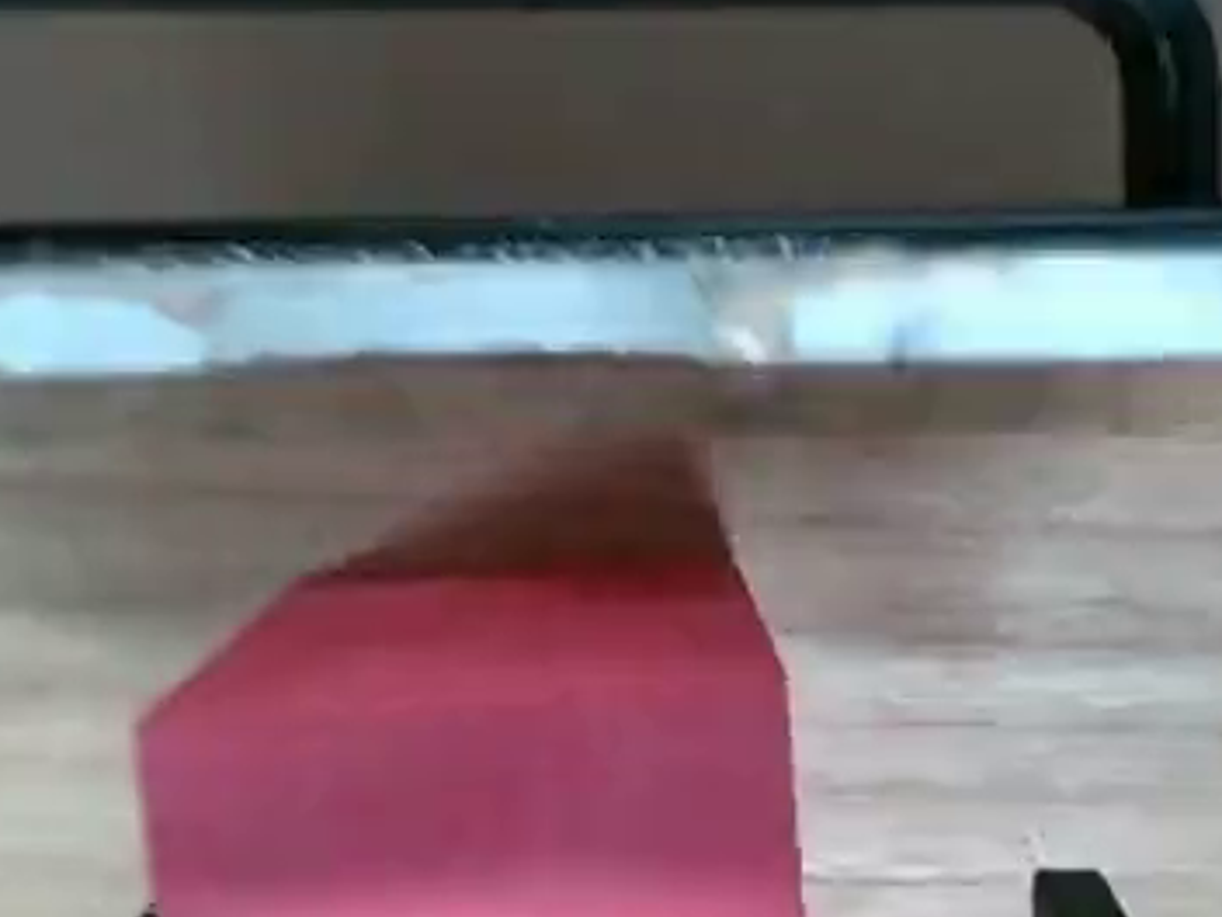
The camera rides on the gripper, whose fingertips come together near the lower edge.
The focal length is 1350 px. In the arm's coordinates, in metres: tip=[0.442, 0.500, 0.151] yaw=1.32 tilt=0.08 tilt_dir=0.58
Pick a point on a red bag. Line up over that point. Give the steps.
Red bag: pixel (480, 873)
Going straight down, the gripper lands at: (649, 879)
Error right in the image ~ -0.014 m
Error up in the image ~ 0.022 m
Image right, in the arm's axes = (cos(yaw), sin(yaw)) = (cos(1.32), sin(1.32)) = (0.248, 0.969)
Image up, in the arm's axes = (-sin(yaw), cos(yaw)) = (-0.969, 0.248)
Move = error right * image right + error up * image up = -0.014 * (0.248, 0.969) + 0.022 * (-0.969, 0.248) = (-0.025, -0.008) m
Goal = tip + move = (0.442, 0.500) + (-0.025, -0.008) = (0.417, 0.492) m
Length of the move = sqrt((-0.025)**2 + (-0.008)**2) = 0.026 m
Lined up before the move (within 0.02 m)? 0.026 >= 0.02, so no
